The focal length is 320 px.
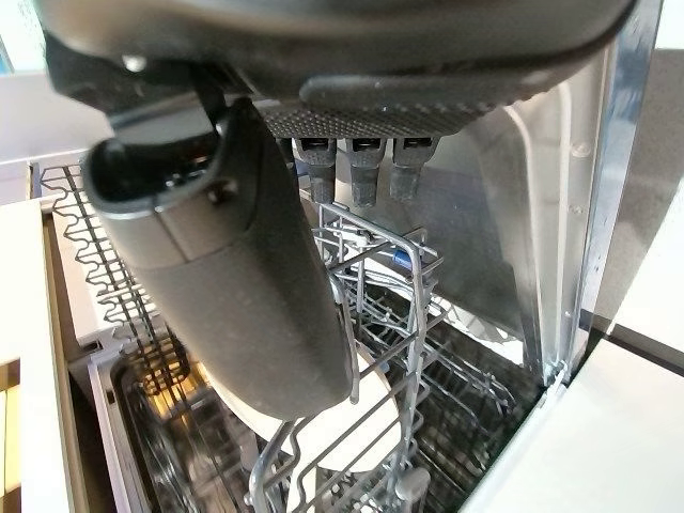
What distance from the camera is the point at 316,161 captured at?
14.6 cm

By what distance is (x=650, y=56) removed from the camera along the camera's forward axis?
0.453ft

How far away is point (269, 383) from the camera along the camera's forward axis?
7.9cm

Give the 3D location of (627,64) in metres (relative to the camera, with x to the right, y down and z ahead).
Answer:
(0.123, -0.087, 0.135)

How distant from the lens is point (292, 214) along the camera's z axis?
0.219 ft

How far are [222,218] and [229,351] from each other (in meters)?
0.032

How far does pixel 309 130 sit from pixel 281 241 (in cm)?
3.9

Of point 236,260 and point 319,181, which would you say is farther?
point 319,181

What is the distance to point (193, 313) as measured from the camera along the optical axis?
0.063 m

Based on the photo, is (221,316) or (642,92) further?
(642,92)

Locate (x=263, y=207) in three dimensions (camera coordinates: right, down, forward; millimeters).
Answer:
(-14, -11, 58)

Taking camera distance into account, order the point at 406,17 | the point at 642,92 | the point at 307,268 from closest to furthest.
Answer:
the point at 406,17, the point at 307,268, the point at 642,92

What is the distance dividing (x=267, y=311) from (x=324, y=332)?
0.70 inches

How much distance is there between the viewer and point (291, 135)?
9.3cm

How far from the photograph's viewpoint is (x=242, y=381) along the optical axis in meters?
0.079

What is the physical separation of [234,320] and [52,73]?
48 millimetres

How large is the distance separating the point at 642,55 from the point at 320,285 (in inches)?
6.83

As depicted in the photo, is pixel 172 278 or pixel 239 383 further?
pixel 239 383

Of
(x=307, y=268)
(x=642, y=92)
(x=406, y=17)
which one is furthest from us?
(x=642, y=92)

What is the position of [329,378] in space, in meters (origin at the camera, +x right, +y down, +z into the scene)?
(-0.003, 0.030, 0.085)

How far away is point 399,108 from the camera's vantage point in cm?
6.4

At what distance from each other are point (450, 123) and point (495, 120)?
0.414 ft

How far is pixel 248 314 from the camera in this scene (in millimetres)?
65
